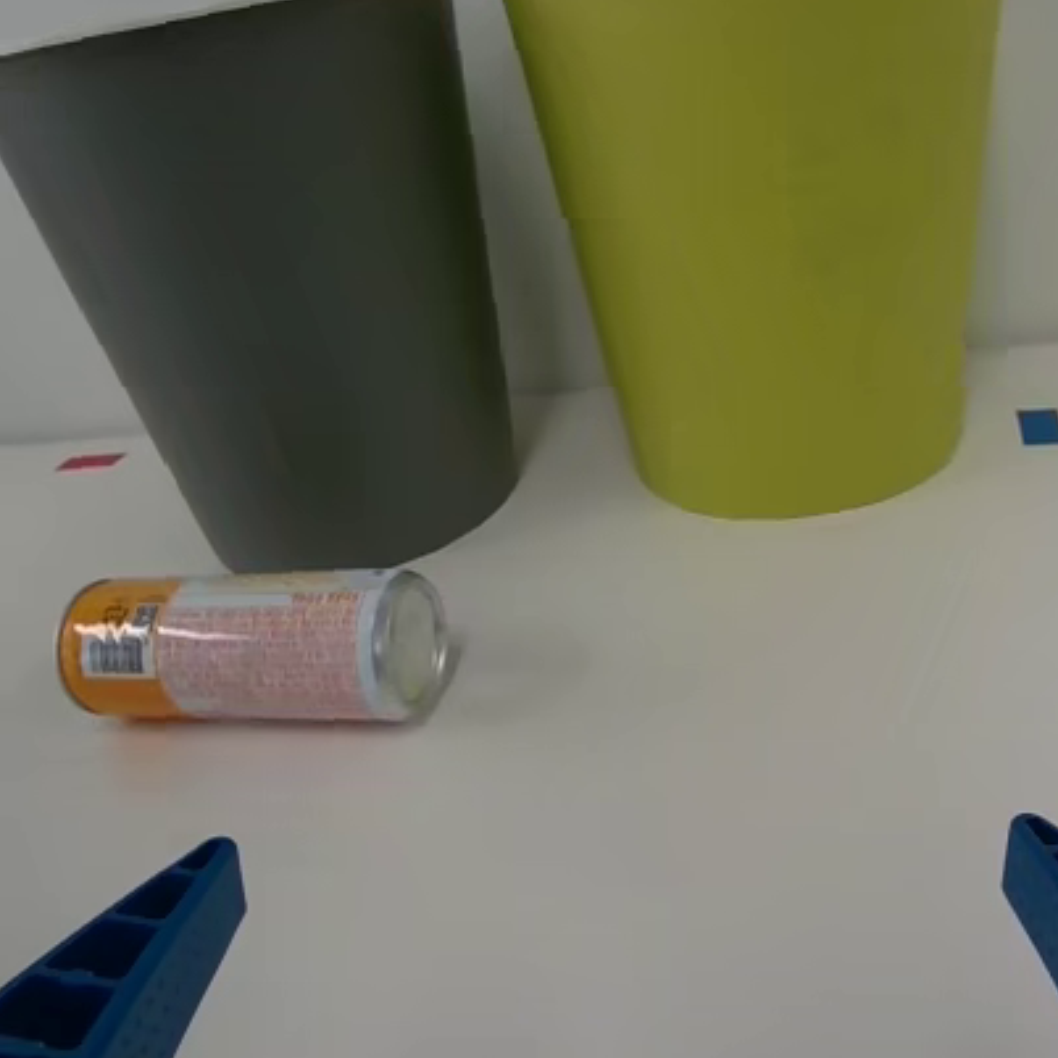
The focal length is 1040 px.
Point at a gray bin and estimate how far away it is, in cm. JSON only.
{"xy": [285, 293], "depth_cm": 39.4}
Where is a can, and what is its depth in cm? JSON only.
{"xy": [259, 643], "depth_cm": 34.7}
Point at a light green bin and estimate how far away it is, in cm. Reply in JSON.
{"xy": [788, 164], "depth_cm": 36.1}
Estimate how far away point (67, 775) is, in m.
0.372
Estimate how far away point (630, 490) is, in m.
0.495
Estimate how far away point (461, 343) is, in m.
0.455
